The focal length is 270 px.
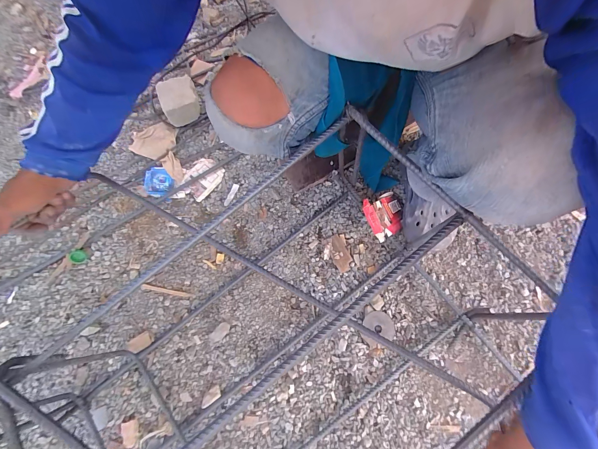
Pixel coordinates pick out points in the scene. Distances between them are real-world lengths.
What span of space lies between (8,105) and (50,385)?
0.766 meters

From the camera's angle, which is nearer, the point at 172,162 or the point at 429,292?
the point at 429,292

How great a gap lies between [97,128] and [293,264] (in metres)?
0.408

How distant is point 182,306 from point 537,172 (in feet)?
1.992

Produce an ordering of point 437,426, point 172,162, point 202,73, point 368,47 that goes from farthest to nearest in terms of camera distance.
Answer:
point 202,73, point 172,162, point 437,426, point 368,47

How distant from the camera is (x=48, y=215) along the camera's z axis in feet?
1.321

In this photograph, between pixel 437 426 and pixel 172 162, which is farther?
pixel 172 162

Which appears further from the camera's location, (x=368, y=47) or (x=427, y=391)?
(x=427, y=391)

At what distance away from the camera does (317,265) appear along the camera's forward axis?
0.591m

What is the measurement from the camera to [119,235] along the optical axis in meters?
0.635

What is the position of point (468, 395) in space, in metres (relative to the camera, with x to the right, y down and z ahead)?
(0.310, 0.314, 0.503)

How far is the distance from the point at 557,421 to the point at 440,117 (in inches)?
11.48

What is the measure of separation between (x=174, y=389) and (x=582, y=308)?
0.611 m

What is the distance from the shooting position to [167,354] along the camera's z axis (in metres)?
0.553

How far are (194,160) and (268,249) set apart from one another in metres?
0.299

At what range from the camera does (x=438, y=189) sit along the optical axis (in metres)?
0.323

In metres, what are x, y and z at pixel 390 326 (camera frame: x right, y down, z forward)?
(0.180, 0.201, 0.543)

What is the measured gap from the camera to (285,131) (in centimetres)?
34.4

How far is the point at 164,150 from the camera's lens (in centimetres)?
68.7

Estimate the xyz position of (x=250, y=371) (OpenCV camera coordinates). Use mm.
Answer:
(-92, 281, 525)

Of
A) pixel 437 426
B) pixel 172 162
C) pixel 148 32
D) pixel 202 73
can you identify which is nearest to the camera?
pixel 148 32

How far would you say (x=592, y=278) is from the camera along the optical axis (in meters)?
0.209

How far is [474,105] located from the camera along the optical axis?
237mm
